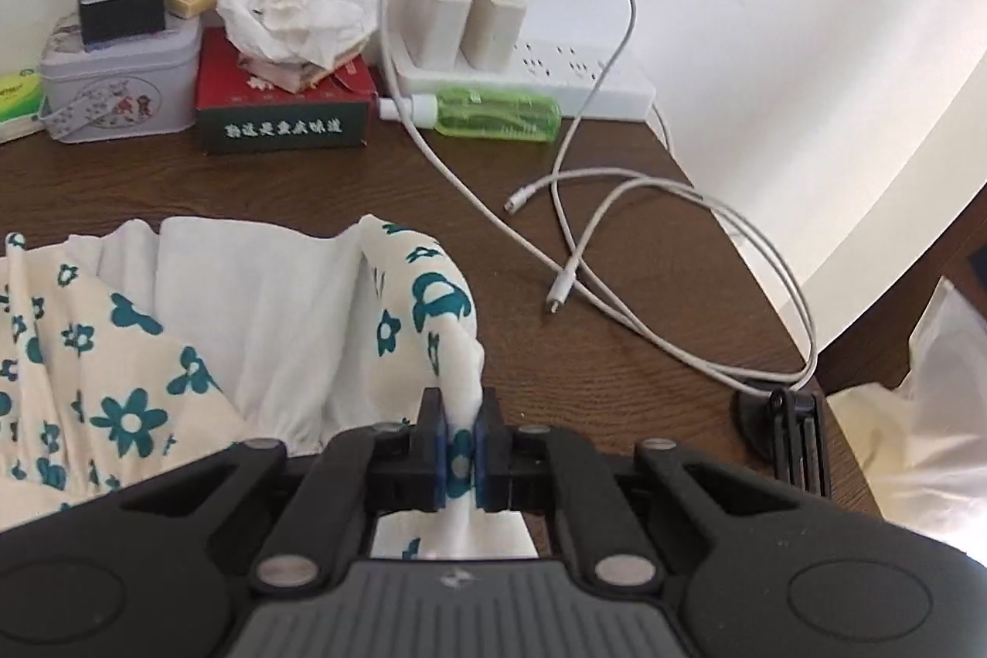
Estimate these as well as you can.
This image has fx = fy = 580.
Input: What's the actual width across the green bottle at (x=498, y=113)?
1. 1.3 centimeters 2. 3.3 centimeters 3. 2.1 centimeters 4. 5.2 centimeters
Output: 2
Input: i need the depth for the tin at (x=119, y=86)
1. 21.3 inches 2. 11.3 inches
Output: 2
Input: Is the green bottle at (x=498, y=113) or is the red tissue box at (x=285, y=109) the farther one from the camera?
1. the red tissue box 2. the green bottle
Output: 2
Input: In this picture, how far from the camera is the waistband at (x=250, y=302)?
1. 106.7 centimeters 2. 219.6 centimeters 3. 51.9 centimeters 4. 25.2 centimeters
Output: 4
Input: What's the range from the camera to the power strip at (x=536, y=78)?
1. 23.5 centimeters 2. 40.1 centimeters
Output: 2
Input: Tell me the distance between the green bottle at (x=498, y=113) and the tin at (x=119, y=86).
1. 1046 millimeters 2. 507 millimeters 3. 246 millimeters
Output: 3
